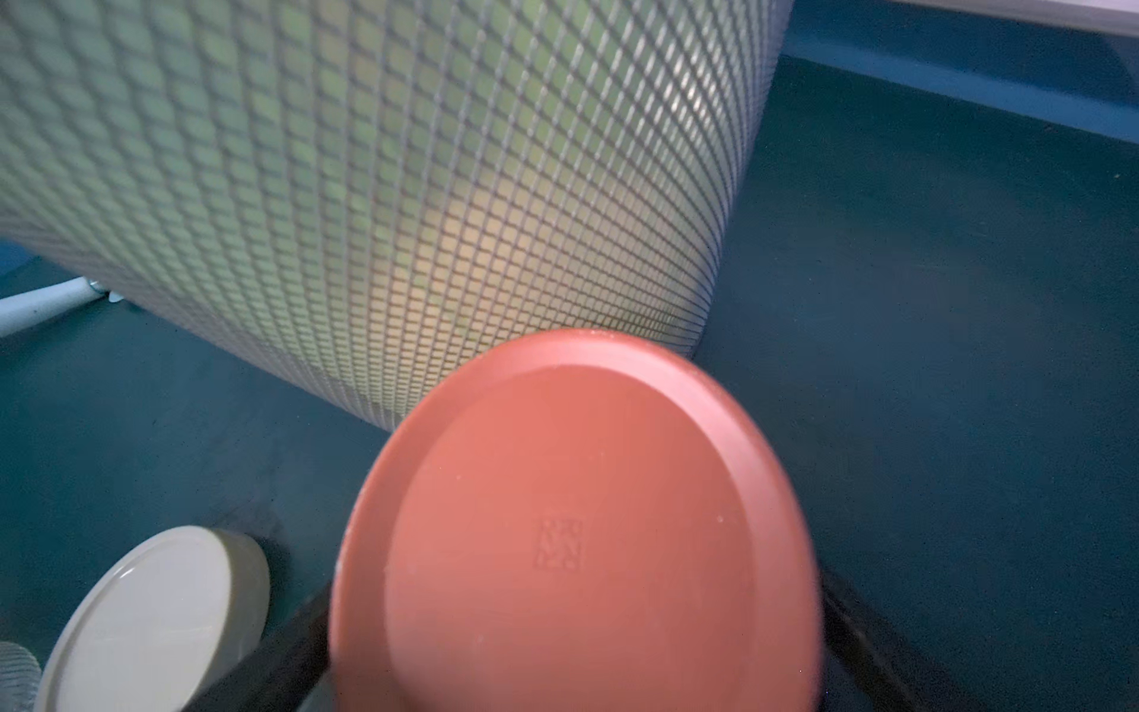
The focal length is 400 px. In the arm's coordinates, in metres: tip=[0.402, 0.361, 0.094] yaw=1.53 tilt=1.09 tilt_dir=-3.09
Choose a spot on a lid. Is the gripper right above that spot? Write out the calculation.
Lid: at (579, 557)
Going straight down, the gripper lands at: (572, 563)
Offset right in the picture ≈ 0.007 m
Offset up in the picture ≈ -0.004 m
Picture right, in the arm's axes = (cos(yaw), sin(yaw)) = (cos(1.53), sin(1.53)) = (0.041, 0.999)
Picture up, in the arm's axes = (-sin(yaw), cos(yaw)) = (-0.999, 0.041)
Move = offset right × picture right + offset up × picture up = 0.007 × (0.041, 0.999) + (-0.004) × (-0.999, 0.041) = (0.004, 0.007) m
Goal = tip + move = (0.402, 0.361) + (0.004, 0.007) = (0.406, 0.368) m
Distance to move = √(0.004² + 0.007²) = 0.008 m
Lined up (within 0.02 m)? 0.008 < 0.02, so yes
